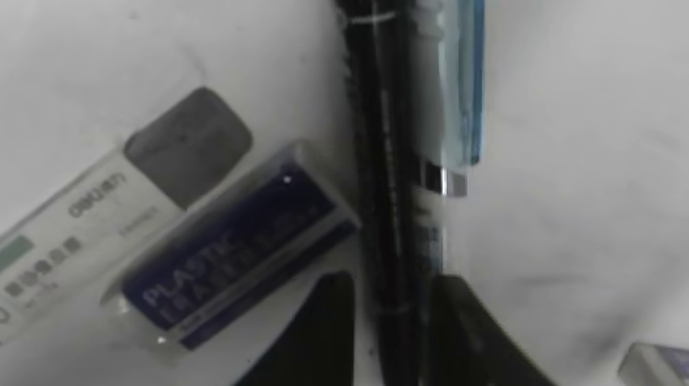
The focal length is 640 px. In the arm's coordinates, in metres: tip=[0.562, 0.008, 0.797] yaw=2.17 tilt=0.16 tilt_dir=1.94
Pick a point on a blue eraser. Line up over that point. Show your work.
Blue eraser: at (233, 259)
Where the gripper would land: (381, 304)
Offset right in the picture ~ -0.029 m
Offset up in the picture ~ 0.011 m
Picture right, in the arm's axes = (cos(yaw), sin(yaw)) = (cos(2.17), sin(2.17)) = (-0.564, 0.826)
Picture up, in the arm's axes = (-sin(yaw), cos(yaw)) = (-0.826, -0.564)
Move = offset right * picture right + offset up * picture up = -0.029 * (-0.564, 0.826) + 0.011 * (-0.826, -0.564) = (0.007, -0.030) m
Target = tip + move = (0.562, 0.008) + (0.007, -0.030) = (0.569, -0.022) m
Distance to move = sqrt(0.007**2 + (-0.030)**2) = 0.031 m
Lined up to begin with (within 0.02 m)? 0.031 >= 0.02, so no
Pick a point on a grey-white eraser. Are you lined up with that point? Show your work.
Grey-white eraser: at (76, 233)
Where the gripper would land: (381, 304)
Offset right in the picture ~ -0.056 m
Offset up in the picture ~ 0.020 m
Picture right, in the arm's axes = (cos(yaw), sin(yaw)) = (cos(2.17), sin(2.17)) = (-0.564, 0.826)
Picture up, in the arm's axes = (-sin(yaw), cos(yaw)) = (-0.826, -0.564)
Move = offset right * picture right + offset up * picture up = -0.056 * (-0.564, 0.826) + 0.020 * (-0.826, -0.564) = (0.015, -0.058) m
Target = tip + move = (0.562, 0.008) + (0.015, -0.058) = (0.577, -0.050) m
Distance to move = sqrt(0.015**2 + (-0.058)**2) = 0.060 m
Lined up (within 0.02 m)? 0.060 >= 0.02, so no
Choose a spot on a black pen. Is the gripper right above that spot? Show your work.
Black pen: at (373, 122)
Where the gripper would land: (381, 304)
Offset right in the picture ~ -0.002 m
Offset up in the picture ~ 0.039 m
Picture right, in the arm's axes = (cos(yaw), sin(yaw)) = (cos(2.17), sin(2.17)) = (-0.564, 0.826)
Picture up, in the arm's axes = (-sin(yaw), cos(yaw)) = (-0.826, -0.564)
Move = offset right * picture right + offset up * picture up = -0.002 * (-0.564, 0.826) + 0.039 * (-0.826, -0.564) = (-0.031, -0.024) m
Target = tip + move = (0.562, 0.008) + (-0.031, -0.024) = (0.531, -0.016) m
Distance to move = sqrt((-0.031)**2 + (-0.024)**2) = 0.039 m
Lined up (within 0.02 m)? 0.039 >= 0.02, so no
